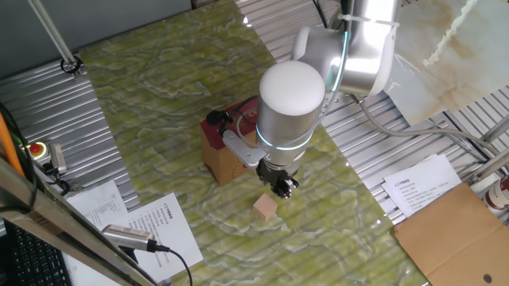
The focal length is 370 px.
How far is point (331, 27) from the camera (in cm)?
103.4
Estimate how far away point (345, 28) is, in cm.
99.5
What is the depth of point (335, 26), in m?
1.017
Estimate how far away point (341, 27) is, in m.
0.999
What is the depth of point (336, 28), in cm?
101.7
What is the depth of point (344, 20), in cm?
98.0
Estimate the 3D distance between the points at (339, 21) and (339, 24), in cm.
0.7
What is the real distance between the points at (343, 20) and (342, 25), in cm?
1.7
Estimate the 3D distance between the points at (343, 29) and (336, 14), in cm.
5.6
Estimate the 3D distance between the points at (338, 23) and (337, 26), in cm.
0.9
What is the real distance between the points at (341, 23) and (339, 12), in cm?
3.9
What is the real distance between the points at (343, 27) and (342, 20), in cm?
2.0
